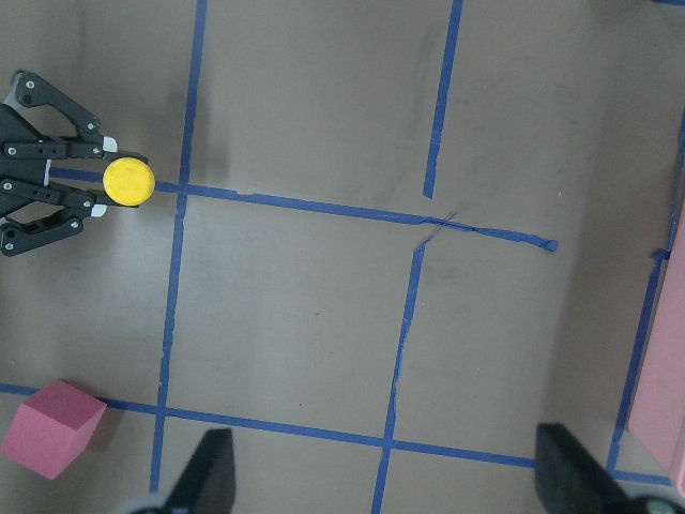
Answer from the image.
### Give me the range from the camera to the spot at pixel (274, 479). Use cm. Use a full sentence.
From the viewpoint of this photo, the spot at pixel (274, 479) is 52.9 cm away.

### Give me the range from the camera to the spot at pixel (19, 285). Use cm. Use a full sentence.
From the viewpoint of this photo, the spot at pixel (19, 285) is 51.3 cm away.

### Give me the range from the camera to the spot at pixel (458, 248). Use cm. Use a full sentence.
From the viewpoint of this photo, the spot at pixel (458, 248) is 49.8 cm away.

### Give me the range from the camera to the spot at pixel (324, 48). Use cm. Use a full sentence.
From the viewpoint of this photo, the spot at pixel (324, 48) is 47.9 cm away.

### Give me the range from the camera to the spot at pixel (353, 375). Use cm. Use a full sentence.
From the viewpoint of this photo, the spot at pixel (353, 375) is 51.4 cm away.

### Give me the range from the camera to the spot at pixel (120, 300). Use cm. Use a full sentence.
From the viewpoint of this photo, the spot at pixel (120, 300) is 51.2 cm away.

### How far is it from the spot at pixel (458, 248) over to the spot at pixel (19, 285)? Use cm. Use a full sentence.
The spot at pixel (458, 248) and the spot at pixel (19, 285) are 45.3 cm apart.

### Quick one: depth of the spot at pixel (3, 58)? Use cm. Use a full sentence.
Measured from the camera, the spot at pixel (3, 58) is 48.7 cm away.

